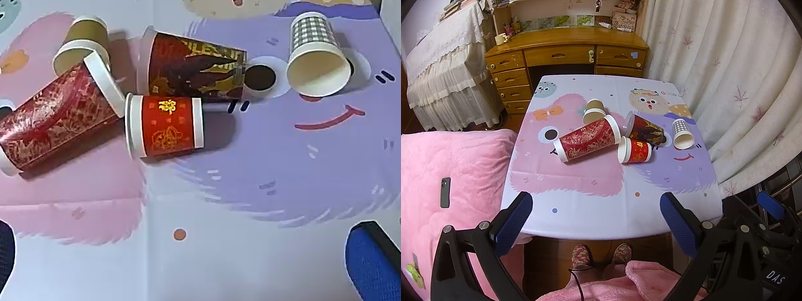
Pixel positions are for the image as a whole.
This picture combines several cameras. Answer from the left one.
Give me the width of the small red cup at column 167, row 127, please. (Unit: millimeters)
88 mm
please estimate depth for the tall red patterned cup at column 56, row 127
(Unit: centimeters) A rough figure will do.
47 cm
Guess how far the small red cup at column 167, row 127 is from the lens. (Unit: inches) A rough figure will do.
18 in
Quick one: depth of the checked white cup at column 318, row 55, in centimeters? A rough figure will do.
50 cm
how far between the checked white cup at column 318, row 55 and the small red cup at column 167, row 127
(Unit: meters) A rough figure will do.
0.22 m
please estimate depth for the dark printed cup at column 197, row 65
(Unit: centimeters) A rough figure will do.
49 cm
